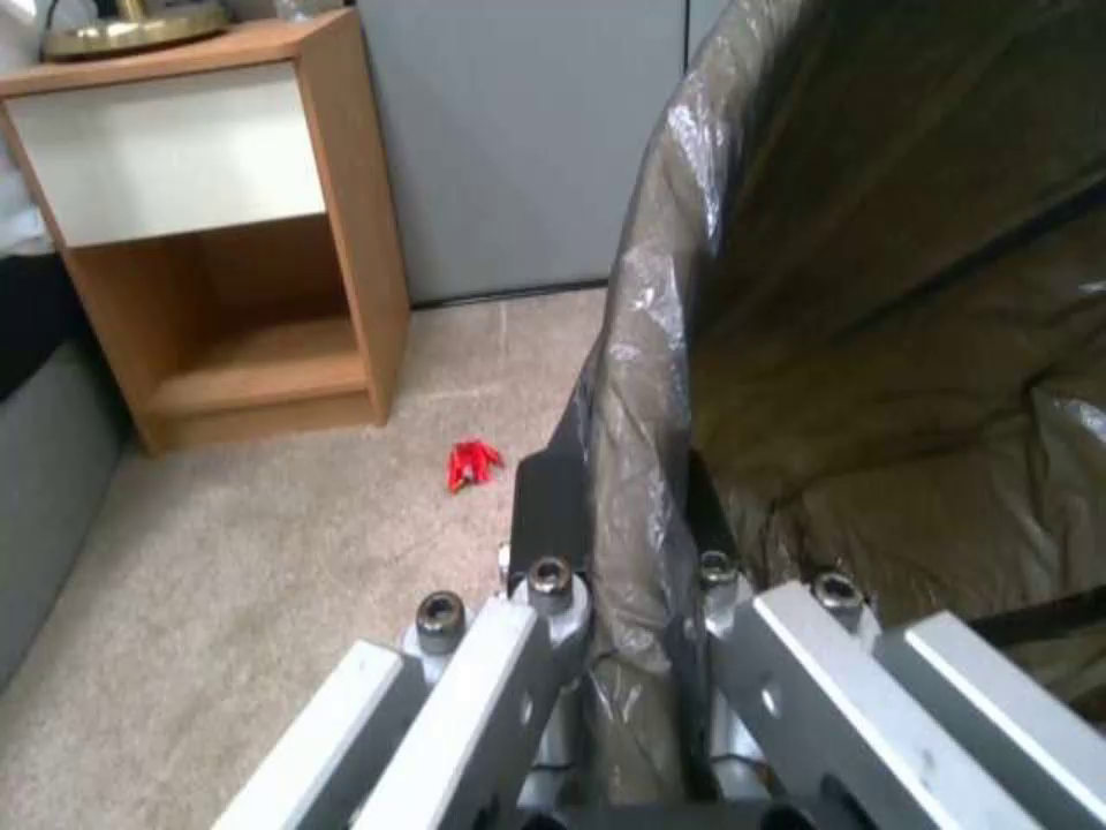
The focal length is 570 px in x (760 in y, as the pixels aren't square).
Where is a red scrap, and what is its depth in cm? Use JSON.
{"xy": [474, 457], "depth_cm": 85.7}
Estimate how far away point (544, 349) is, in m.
1.090
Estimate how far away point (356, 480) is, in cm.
87.6
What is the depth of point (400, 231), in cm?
116.5
